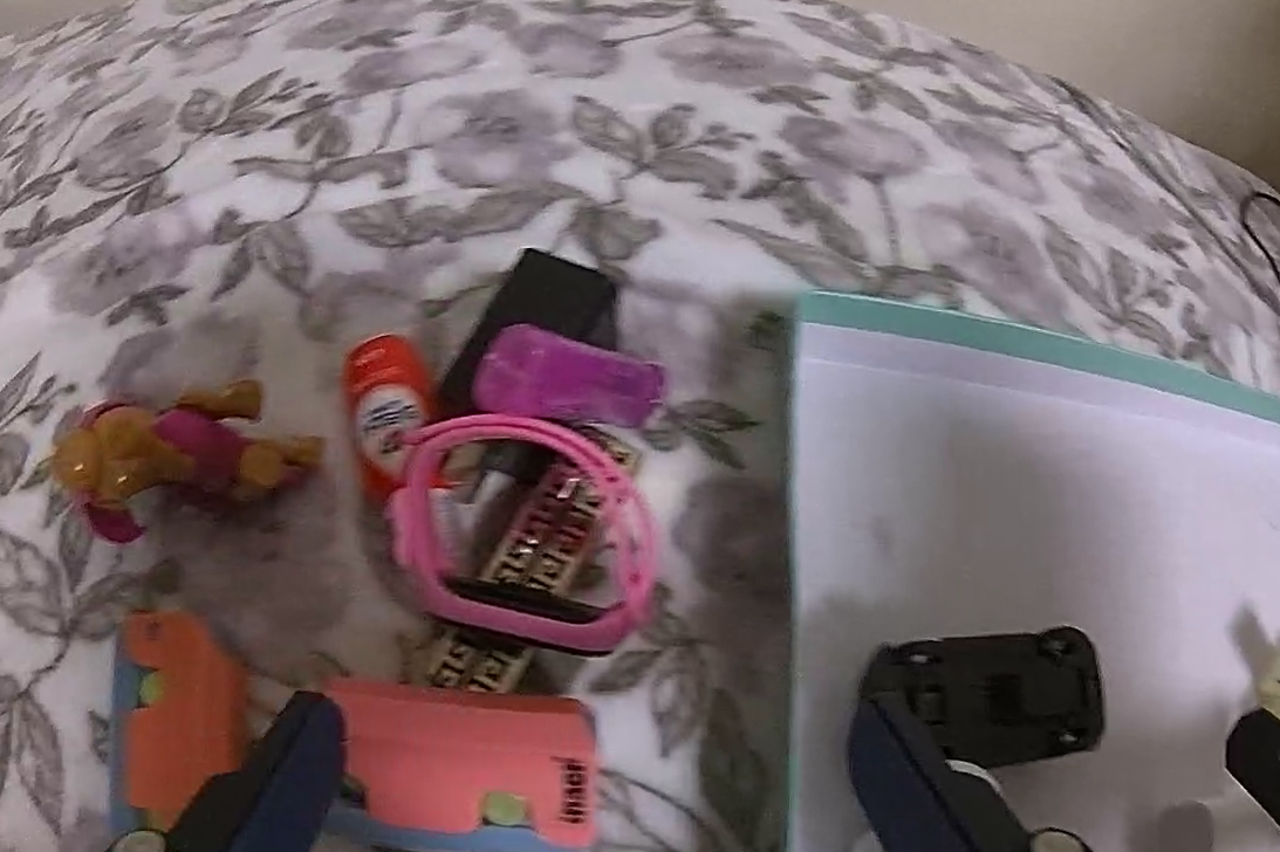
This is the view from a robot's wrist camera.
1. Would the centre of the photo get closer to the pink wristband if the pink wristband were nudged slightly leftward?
no
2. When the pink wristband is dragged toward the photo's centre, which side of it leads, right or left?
right
